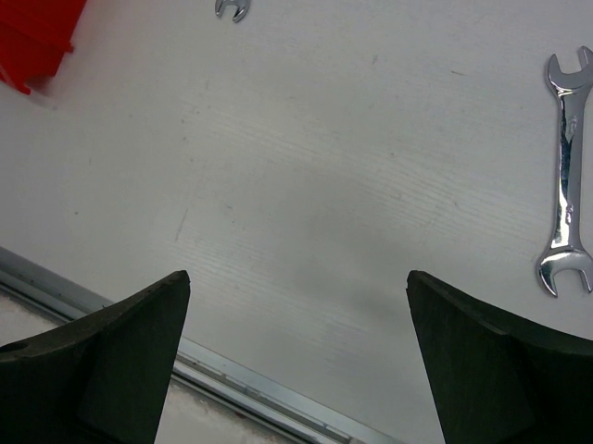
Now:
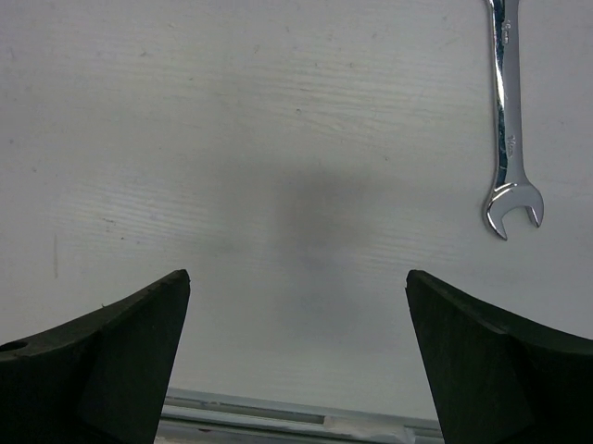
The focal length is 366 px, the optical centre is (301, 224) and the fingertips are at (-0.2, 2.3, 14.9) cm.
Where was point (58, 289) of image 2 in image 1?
[174, 251]
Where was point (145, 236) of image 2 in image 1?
[251, 224]
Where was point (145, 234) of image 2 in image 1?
[251, 223]
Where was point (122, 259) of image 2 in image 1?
[227, 239]
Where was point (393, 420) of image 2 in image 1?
out of view
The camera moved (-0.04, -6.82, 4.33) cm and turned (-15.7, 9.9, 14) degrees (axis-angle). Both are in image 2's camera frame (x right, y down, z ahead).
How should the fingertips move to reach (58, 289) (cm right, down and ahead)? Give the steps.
In image 1: (174, 251)
Lens distortion: small
Corrected for the turn = (174, 251) rotated by (15.7, -9.9, -14) degrees = (96, 190)
Parallax in y = 190 - 289 = -99 px
Pixels from centre = 190 - 224 = -34 px
Depth = (focal length * move down - pixels from centre * move ahead) / parallax = (366 * (-6.82) - (-34) * 4.33) / (-99) = (-2496.12 - (-147.22)) / (-99) = -2348.9 / (-99) = 23.7 cm
Right of the camera ~ -15.9 cm
Down from the camera ~ 4.3 cm
Offset = (right, down, depth) - fingertips = (-15.9, 4.3, 23.7) - (-0.2, 2.3, 14.9) = (-15.7, 2.0, 8.8) cm
Between the fingers? no
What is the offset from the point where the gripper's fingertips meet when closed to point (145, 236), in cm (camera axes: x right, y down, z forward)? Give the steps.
In image 1: (251, 224)
Lens distortion: small
Corrected for the turn = (251, 224) rotated by (15.7, -9.9, -14) degrees = (170, 141)
Parallax in y = 141 - 236 = -95 px
Pixels from centre = 141 - 224 = -83 px
Depth = (focal length * move down - pixels from centre * move ahead) / parallax = (366 * (-6.82) - (-83) * 4.33) / (-95) = (-2496.12 - (-359.39)) / (-95) = -2136.73 / (-95) = 22.5 cm
Right of the camera = (x - centre x) * depth / focal length = (145 - 301) * 22.5 / 366 = -9.6 cm
Down from the camera = (y - centre y) * depth / focal length = (236 - 224) * 22.5 / 366 = 0.7 cm
Offset = (right, down, depth) - fingertips = (-9.6, 0.7, 22.5) - (-0.2, 2.3, 14.9) = (-9.4, -1.6, 7.6) cm
Between the fingers? no
